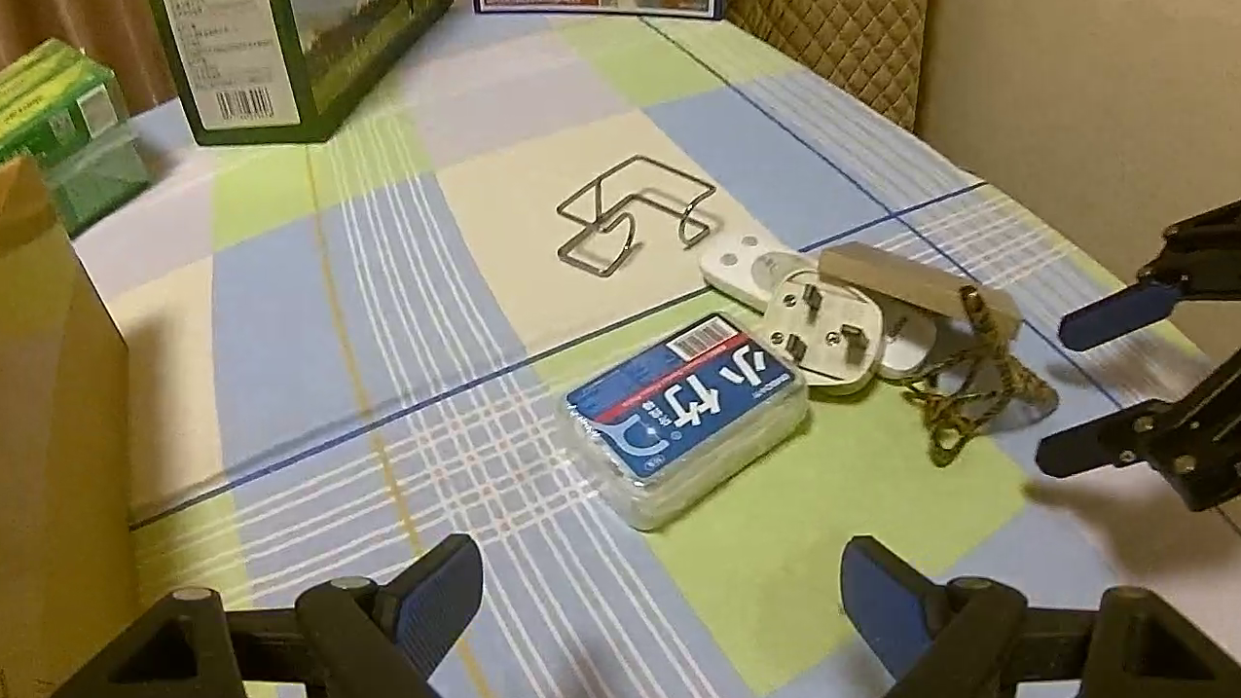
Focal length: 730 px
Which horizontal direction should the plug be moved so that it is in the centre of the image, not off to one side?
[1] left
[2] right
[1] left
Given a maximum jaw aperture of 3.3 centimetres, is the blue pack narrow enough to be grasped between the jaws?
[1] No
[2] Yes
[1] No
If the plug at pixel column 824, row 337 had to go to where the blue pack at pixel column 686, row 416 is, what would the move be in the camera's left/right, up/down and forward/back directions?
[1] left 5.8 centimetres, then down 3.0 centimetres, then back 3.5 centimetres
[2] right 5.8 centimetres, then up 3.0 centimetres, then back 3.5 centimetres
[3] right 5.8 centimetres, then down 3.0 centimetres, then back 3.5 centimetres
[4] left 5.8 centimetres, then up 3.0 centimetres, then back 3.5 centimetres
[1] left 5.8 centimetres, then down 3.0 centimetres, then back 3.5 centimetres
